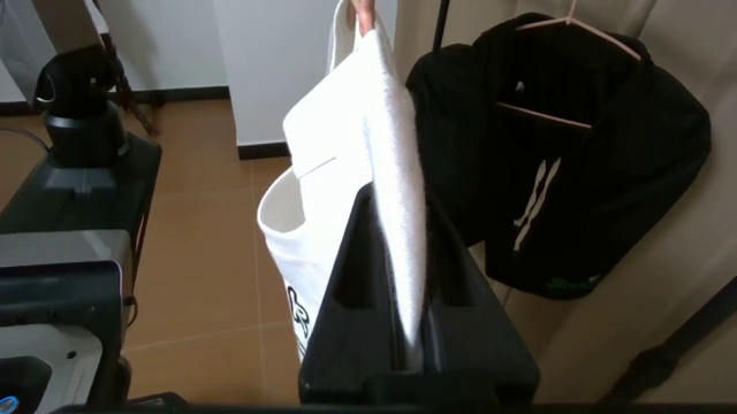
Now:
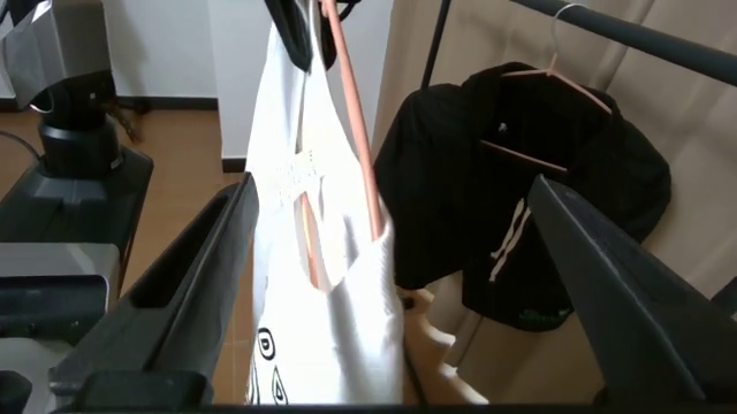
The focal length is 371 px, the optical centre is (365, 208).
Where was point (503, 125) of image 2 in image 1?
[520, 84]
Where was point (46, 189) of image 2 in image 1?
[57, 179]
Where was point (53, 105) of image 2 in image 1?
[55, 93]
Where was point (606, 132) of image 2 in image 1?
[635, 81]
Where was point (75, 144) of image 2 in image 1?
[80, 132]
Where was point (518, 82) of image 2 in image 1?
[535, 34]
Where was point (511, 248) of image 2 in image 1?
[535, 215]
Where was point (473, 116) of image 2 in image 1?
[488, 76]
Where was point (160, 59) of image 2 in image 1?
[170, 50]
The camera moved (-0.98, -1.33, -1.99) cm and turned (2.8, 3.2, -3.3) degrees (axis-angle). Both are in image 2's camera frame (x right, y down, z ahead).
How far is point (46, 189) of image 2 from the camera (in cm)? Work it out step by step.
Match in image 1: (57, 179)
Lens distortion: small
Corrected for the turn = (57, 179) rotated by (-2.8, -3.2, 3.3) degrees = (23, 177)
Parallax in x = 23 − 46 = -23 px
Pixels from centre = 23 − 365 = -342 px
Depth = (focal length × move right − pixels from centre × move ahead) ÷ parallax = (371 × (-0.98) − (-342) × (-1.99)) ÷ (-23) = (-363.58 − 680.58) ÷ (-23) = -1044.16 ÷ (-23) = 45.4 cm
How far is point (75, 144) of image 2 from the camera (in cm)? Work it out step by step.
Match in image 1: (80, 132)
Lens distortion: small
Corrected for the turn = (80, 132) rotated by (-2.8, -3.2, 3.3) degrees = (53, 130)
Parallax in x = 53 − 75 = -22 px
Pixels from centre = 53 − 365 = -312 px
Depth = (focal length × move right − pixels from centre × move ahead) ÷ parallax = (371 × (-0.98) − (-312) × (-1.99)) ÷ (-22) = (-363.58 − 620.88) ÷ (-22) = -984.46 ÷ (-22) = 44.7 cm
